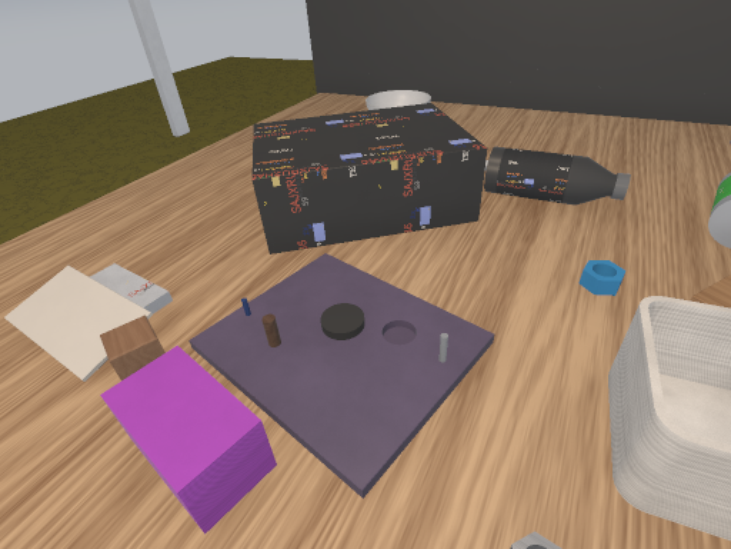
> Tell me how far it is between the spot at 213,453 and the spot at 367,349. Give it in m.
0.141 m.
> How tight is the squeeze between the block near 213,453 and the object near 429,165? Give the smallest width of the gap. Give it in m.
0.184 m.
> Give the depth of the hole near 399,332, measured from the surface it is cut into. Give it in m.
0.008 m.
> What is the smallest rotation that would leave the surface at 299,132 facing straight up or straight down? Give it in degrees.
0°.
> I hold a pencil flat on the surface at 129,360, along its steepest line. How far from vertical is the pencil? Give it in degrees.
1°.
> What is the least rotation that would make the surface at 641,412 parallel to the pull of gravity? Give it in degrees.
0°.
